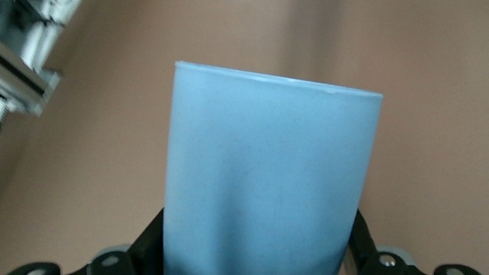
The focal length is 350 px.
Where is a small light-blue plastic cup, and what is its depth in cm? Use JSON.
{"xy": [268, 159], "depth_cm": 9.7}
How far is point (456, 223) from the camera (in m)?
0.475
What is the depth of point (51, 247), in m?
0.431
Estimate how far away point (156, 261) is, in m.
0.130
